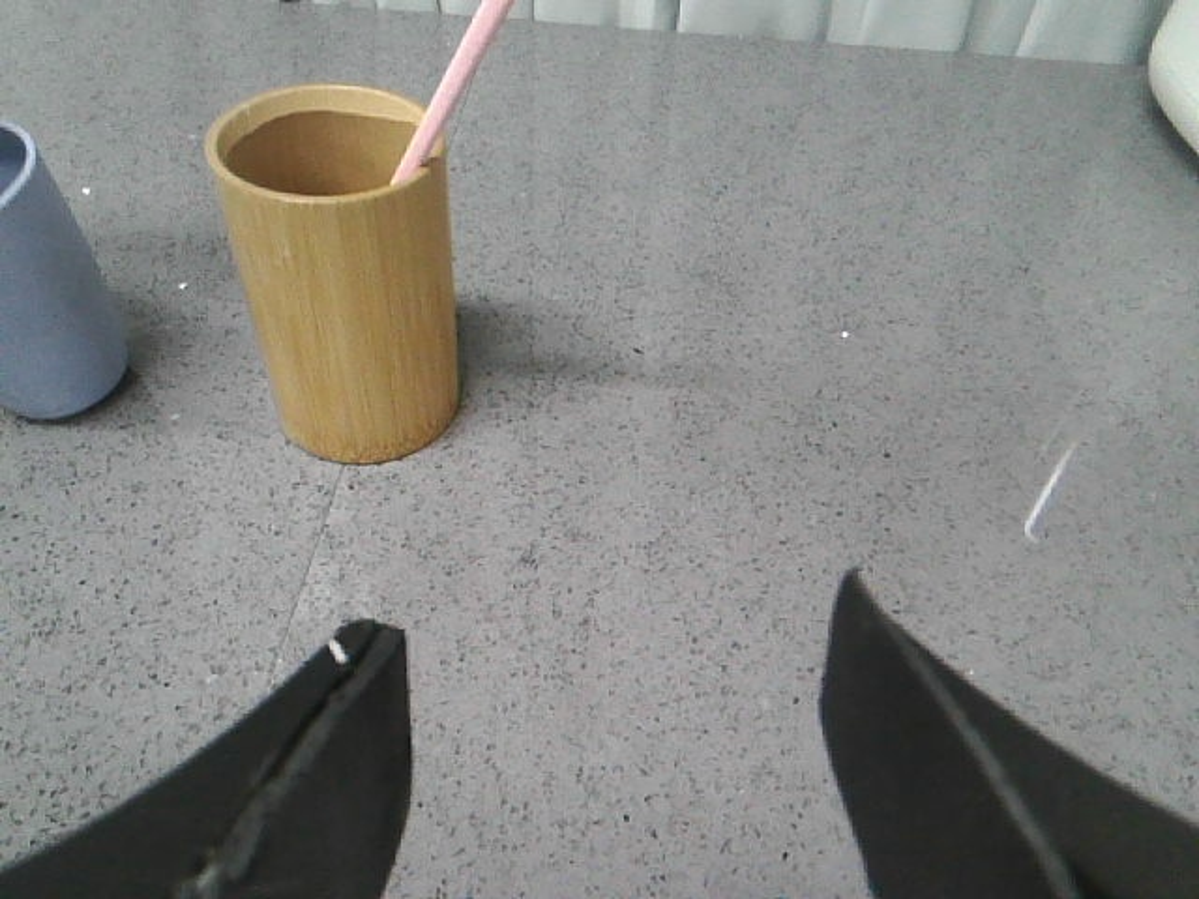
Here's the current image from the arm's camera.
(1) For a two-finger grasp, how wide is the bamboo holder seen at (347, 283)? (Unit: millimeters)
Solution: 77 mm
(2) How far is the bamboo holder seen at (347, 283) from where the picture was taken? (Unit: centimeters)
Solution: 32.6 cm
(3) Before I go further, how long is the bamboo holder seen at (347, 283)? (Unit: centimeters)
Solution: 15.0 cm
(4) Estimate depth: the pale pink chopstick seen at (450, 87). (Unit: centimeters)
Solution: 29.5 cm
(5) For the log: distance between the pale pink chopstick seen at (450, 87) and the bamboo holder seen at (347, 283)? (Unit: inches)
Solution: 3.0 in
